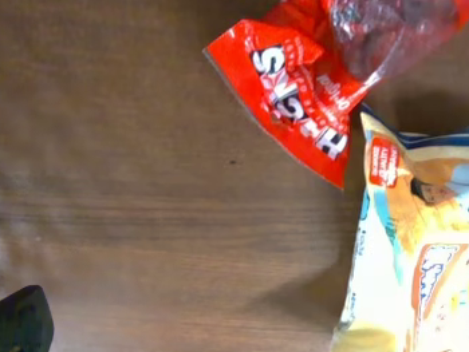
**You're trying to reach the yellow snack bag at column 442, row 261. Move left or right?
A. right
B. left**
A

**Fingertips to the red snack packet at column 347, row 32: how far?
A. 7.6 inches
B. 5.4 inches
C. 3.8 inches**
A

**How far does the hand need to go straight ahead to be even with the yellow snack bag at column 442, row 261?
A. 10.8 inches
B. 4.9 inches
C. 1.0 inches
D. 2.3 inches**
B

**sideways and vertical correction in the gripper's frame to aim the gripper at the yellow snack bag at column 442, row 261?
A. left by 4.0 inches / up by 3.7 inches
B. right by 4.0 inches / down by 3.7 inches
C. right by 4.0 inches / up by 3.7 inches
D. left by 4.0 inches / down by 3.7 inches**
B

